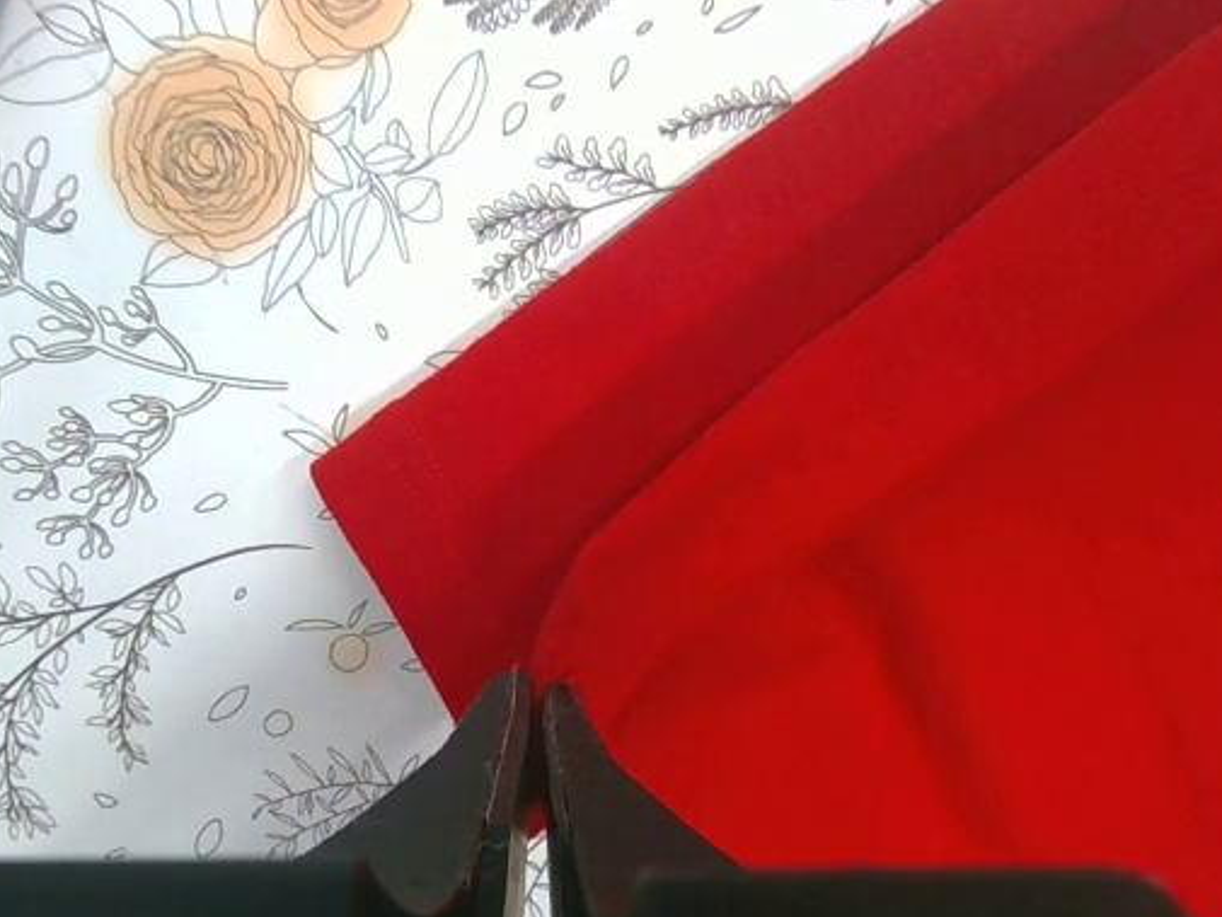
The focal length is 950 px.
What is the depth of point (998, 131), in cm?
17.7
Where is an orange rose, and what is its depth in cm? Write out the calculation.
Pixel: (206, 141)
Edges: (133, 82), (289, 216)
Span in pixels = √((289 − 133)² + (216 − 82)²) = 206 px
True span ≈ 3.9 cm
Distance = focal length × true span ÷ span in pixels = 950 × 3.9 ÷ 206 = 18.0 cm
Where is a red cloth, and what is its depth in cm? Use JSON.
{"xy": [927, 562], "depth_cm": 19.1}
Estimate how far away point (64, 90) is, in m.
0.181
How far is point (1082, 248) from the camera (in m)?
0.170
